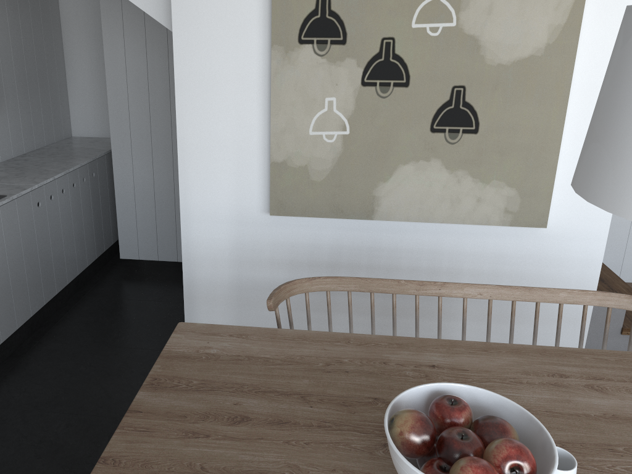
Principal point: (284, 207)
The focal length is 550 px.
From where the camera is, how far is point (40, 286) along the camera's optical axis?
341cm

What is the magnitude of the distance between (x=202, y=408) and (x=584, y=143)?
40.3 inches

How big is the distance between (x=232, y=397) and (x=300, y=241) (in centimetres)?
140

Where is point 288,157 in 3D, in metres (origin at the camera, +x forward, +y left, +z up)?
(2.56, -0.02, 0.24)

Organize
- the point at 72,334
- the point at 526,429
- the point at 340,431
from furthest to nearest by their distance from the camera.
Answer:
the point at 72,334 → the point at 340,431 → the point at 526,429

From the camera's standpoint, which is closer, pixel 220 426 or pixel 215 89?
pixel 220 426

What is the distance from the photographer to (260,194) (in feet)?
8.83

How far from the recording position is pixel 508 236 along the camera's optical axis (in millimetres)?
2626

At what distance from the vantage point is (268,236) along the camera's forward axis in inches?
108

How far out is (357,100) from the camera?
2.45 metres

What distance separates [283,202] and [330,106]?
51 cm

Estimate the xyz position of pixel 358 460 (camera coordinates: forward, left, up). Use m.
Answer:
(1.19, -0.16, -0.55)

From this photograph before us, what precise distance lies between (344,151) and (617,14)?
127 cm

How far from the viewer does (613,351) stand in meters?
1.62

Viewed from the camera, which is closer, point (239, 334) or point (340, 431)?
point (340, 431)

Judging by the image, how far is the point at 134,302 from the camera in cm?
378

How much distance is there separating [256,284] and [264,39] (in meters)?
1.22

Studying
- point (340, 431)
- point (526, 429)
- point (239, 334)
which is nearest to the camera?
point (526, 429)

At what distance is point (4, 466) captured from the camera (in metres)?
2.33

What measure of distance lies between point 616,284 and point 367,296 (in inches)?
54.1

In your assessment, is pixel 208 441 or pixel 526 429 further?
pixel 208 441

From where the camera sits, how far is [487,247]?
2652mm

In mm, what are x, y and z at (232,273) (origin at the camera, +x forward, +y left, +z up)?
(2834, 270, -340)
